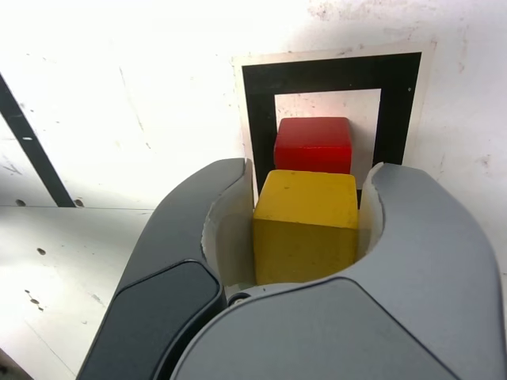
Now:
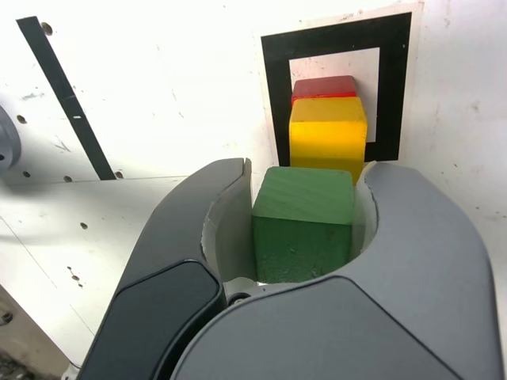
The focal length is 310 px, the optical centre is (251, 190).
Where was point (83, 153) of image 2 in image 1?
[37, 177]
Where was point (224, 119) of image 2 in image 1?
[198, 154]
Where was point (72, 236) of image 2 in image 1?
[29, 260]
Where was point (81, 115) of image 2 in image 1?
[32, 137]
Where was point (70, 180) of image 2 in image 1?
[24, 205]
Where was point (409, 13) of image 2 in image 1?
[419, 54]
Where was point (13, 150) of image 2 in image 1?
out of view
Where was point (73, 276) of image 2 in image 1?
[32, 300]
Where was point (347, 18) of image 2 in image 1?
[345, 53]
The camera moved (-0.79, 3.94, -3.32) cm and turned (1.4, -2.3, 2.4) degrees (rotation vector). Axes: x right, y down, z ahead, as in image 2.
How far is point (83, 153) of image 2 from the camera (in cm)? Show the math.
Same point in image 1: (37, 177)
Lens distortion: small
Without the rotation = (37, 177) rotated by (-1.4, 2.3, -2.4) degrees = (55, 193)
Shift in y = 193 - 153 = 40 px
Pixels from centre = 193 - 190 = 3 px
Depth = (focal length × move down - pixels from centre × move ahead) / shift = (310 × 3.94 - 3 × (-3.32)) / 40 = (1221.4 - (-9.96)) / 40 = 1231.36 / 40 = 30.8 cm
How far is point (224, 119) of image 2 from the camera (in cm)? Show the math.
Same point in image 1: (198, 154)
Lens distortion: small
Without the rotation = (198, 154) rotated by (-1.4, 2.3, -2.4) degrees = (210, 164)
Shift in y = 164 - 119 = 45 px
Pixels from centre = 164 - 190 = -26 px
Depth = (focal length × move down - pixels from centre × move ahead) / shift = (310 × 3.94 - (-26) × (-3.32)) / 45 = (1221.4 - 86.32) / 45 = 1135.08 / 45 = 25.2 cm
